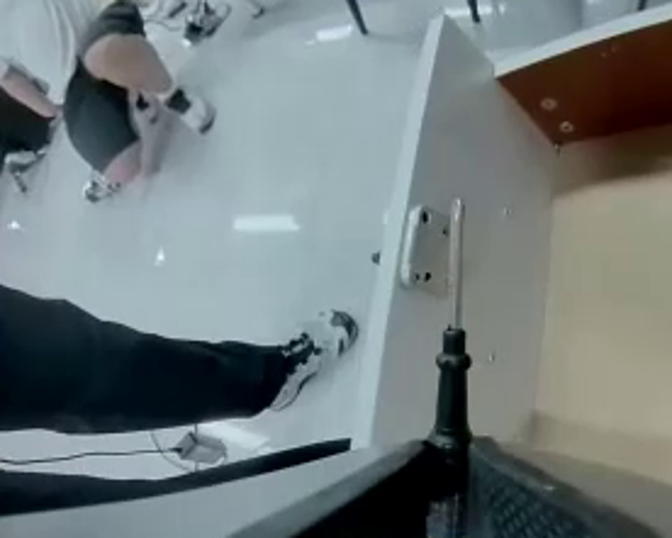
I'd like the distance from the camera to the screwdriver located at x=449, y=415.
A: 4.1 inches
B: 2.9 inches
A
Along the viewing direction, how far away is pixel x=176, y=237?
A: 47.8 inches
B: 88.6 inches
A
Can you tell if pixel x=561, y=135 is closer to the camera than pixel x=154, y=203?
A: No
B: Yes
B
